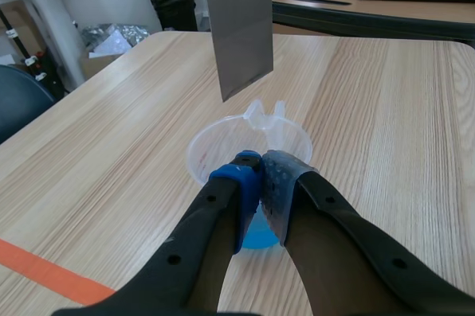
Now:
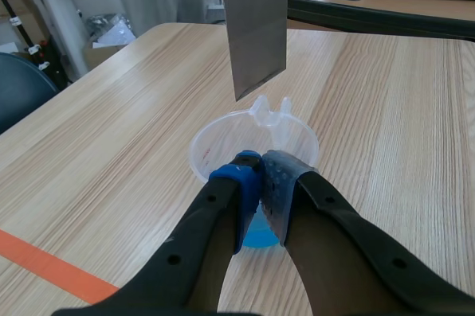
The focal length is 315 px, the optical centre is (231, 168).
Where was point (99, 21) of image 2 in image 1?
[95, 32]
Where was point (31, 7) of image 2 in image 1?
[27, 19]
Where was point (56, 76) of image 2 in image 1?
[53, 87]
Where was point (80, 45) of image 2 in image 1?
[77, 56]
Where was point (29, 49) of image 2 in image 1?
[26, 61]
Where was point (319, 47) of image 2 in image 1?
[312, 51]
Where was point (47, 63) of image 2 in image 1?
[44, 74]
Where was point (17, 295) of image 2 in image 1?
[19, 303]
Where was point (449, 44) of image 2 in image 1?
[438, 46]
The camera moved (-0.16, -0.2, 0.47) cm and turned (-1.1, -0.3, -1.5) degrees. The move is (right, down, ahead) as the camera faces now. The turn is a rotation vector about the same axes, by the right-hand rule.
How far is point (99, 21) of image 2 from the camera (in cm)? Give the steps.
Same point in image 1: (95, 32)
Lens distortion: small
With the camera's turn undone = (95, 32) rotated by (1.1, 0.3, 1.5) degrees = (99, 22)
Parallax in y = 22 - 21 = 1 px, too small to triangulate
Depth: about 207.6 cm
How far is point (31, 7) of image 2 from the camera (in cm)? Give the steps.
Same point in image 1: (27, 19)
Lens distortion: small
With the camera's turn undone = (27, 19) rotated by (1.1, 0.3, 1.5) degrees = (31, 7)
Parallax in x = 31 - 31 = 0 px, too small to triangulate
Depth: about 196.8 cm
